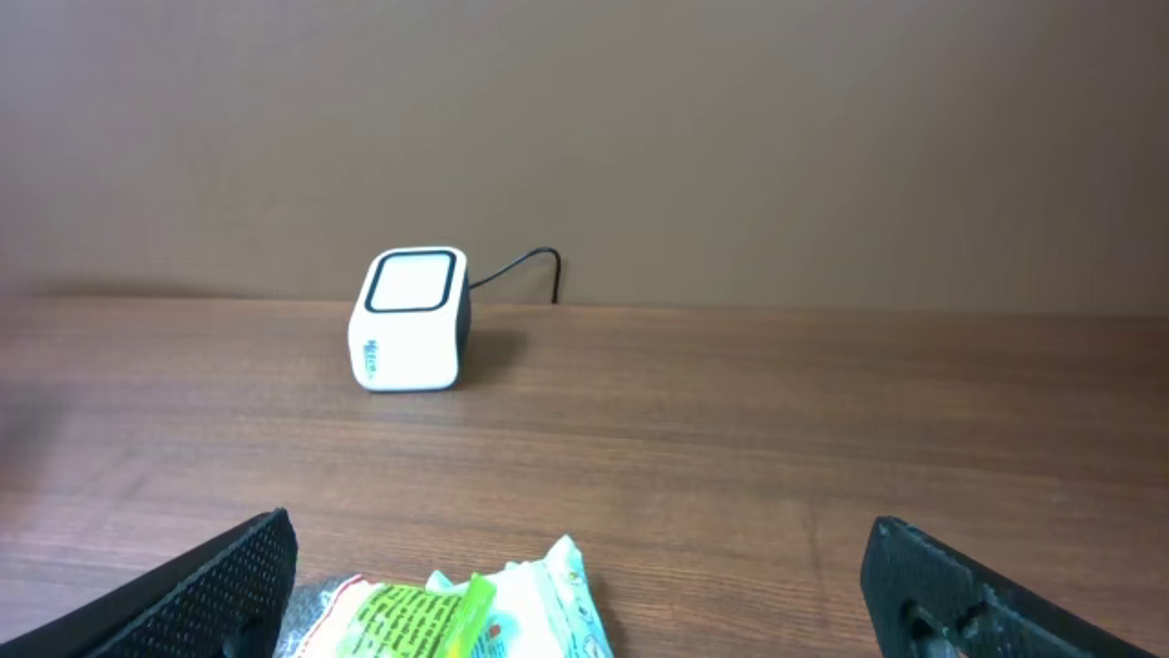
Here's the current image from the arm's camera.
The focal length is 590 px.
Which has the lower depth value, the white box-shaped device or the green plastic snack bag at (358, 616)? Comparing how far the white box-shaped device and the green plastic snack bag at (358, 616) are from the camera, the nearer is the green plastic snack bag.
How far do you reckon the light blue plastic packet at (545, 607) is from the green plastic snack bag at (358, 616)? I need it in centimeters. The 3D distance between the light blue plastic packet at (545, 607) and the green plastic snack bag at (358, 616) comes to 7.8 cm.
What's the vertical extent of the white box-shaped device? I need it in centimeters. As it sits, the white box-shaped device is 8.5 cm tall.
